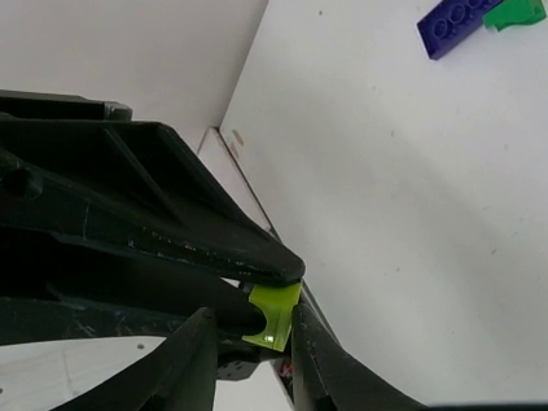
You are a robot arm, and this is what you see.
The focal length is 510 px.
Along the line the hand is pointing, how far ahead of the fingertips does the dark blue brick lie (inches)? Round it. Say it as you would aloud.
Eleven inches.
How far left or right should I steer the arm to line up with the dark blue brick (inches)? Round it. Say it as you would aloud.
Five inches right.
